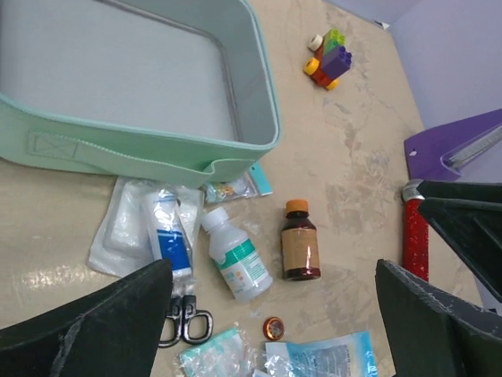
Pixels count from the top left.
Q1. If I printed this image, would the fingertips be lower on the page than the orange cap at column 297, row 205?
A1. yes

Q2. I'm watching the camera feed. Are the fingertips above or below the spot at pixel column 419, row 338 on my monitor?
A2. above

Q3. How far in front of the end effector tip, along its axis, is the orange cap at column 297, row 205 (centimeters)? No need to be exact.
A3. 22cm

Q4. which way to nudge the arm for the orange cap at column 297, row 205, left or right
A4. right

